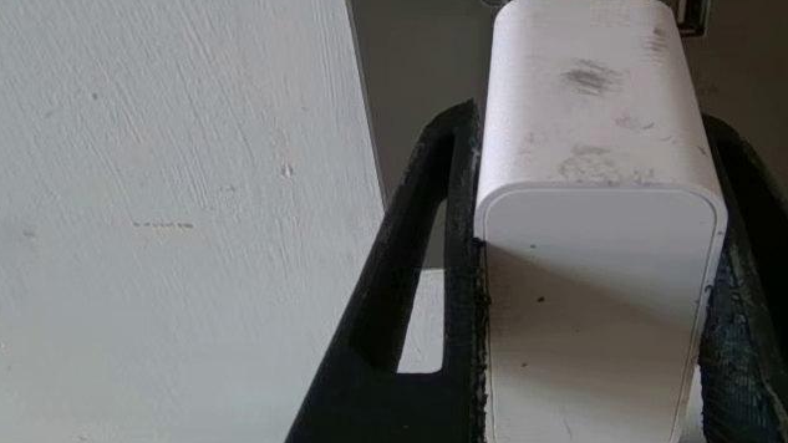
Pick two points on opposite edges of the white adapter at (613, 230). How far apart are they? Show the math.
Real size ≈ 3.0 cm
Endpoints: (473, 230), (725, 230)
Apparent size = 725 − 473 = 252 px
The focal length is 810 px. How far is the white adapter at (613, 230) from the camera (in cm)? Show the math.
Depth = focal length × real size ÷ apparent size = 810 × 3.0 ÷ 252 = 9.6 cm
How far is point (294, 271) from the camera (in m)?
0.186
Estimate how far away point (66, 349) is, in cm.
19.8
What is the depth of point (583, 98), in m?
0.105
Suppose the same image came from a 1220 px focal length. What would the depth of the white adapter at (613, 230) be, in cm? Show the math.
Depth = focal length × real size ÷ apparent size = 1220 × 3.0 ÷ 252 = 14.5 cm
